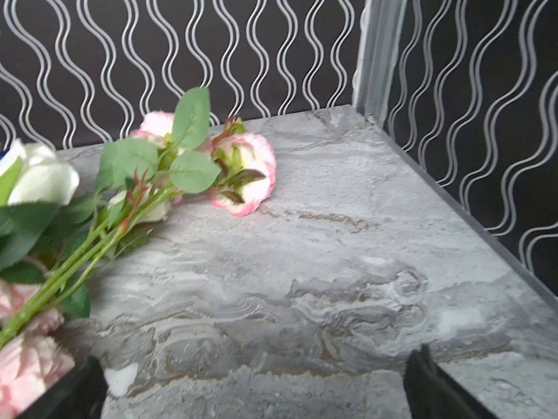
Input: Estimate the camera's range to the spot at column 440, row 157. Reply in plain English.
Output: I'd say 0.394 m.
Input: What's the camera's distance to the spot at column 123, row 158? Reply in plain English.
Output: The depth is 0.240 m.
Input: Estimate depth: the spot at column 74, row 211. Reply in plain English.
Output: Approximately 0.220 m.
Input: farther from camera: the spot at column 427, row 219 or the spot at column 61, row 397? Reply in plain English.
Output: The spot at column 427, row 219, it's more distant.
